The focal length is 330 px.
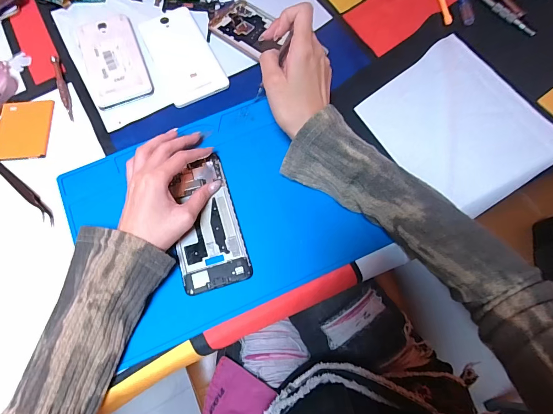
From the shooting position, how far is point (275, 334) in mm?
497

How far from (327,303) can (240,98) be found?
11.72 inches

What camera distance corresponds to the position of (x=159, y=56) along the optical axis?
42.1 centimetres

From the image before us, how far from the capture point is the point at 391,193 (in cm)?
32.0

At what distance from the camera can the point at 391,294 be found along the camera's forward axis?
0.65m

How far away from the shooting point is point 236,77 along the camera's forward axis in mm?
424

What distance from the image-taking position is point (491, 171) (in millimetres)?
390

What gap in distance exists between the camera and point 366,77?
0.43 m

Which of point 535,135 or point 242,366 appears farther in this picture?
point 242,366

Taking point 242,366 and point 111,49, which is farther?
point 242,366

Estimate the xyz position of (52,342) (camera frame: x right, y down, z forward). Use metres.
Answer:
(-0.194, 0.117, 0.269)

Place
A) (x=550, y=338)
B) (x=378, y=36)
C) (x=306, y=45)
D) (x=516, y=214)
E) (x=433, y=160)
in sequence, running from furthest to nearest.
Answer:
(x=516, y=214) > (x=378, y=36) > (x=433, y=160) > (x=306, y=45) > (x=550, y=338)

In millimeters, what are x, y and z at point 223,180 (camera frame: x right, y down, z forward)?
(-61, -30, 369)

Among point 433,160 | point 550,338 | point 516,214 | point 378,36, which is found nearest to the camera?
point 550,338

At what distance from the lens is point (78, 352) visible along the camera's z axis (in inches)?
10.44

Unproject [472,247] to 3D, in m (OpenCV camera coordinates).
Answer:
(0.177, 0.037, 0.311)

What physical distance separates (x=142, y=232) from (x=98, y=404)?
16.0 centimetres

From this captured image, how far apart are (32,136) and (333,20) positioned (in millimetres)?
420

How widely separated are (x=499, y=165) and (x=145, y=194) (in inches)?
15.35

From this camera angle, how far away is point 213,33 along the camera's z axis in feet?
1.46

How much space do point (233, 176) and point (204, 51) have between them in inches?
7.33

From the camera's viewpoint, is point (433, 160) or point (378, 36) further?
point (378, 36)
